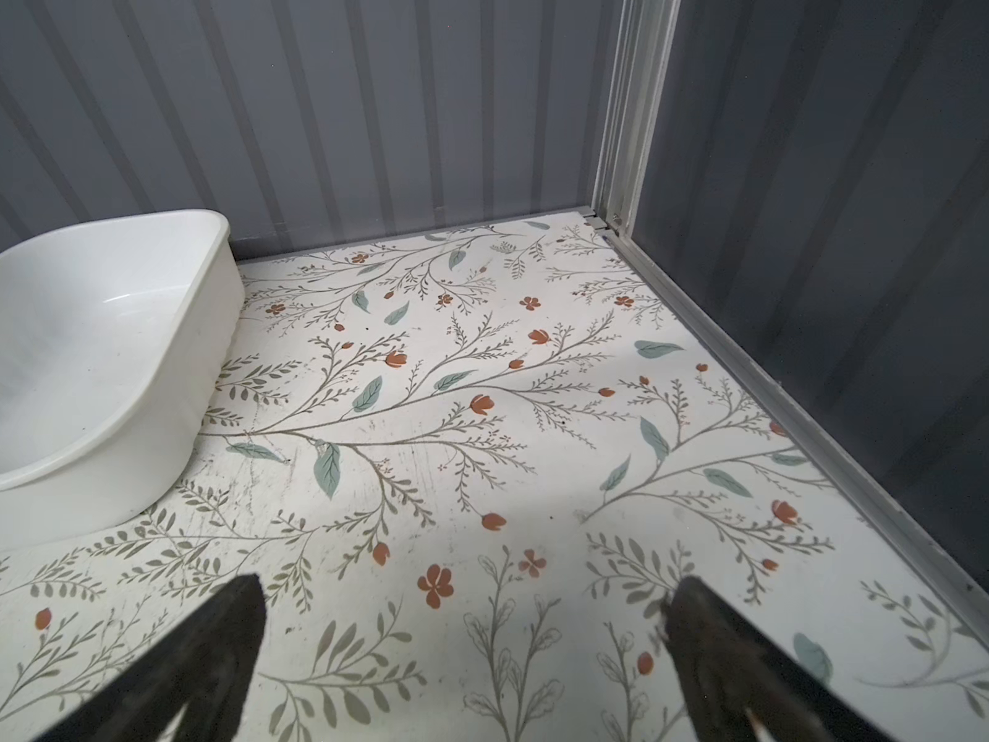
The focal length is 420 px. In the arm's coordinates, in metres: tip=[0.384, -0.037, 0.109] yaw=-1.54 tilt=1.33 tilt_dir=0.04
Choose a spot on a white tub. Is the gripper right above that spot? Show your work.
White tub: at (57, 369)
Going straight down, the gripper lands at: (471, 715)
Error right in the image ≈ -0.302 m
Error up in the image ≈ 0.196 m
Image right, in the arm's axes = (cos(yaw), sin(yaw)) = (cos(-1.54), sin(-1.54)) = (0.031, -1.000)
Image up, in the arm's axes = (-sin(yaw), cos(yaw)) = (1.000, 0.031)
Move = error right * image right + error up * image up = -0.302 * (0.031, -1.000) + 0.196 * (1.000, 0.031) = (0.187, 0.308) m
New position = tip + move = (0.384, -0.037) + (0.187, 0.308) = (0.571, 0.271) m
Distance to move = sqrt(0.187^2 + 0.308^2) = 0.360 m
Lined up (within 0.02 m)? 0.360 >= 0.02, so no
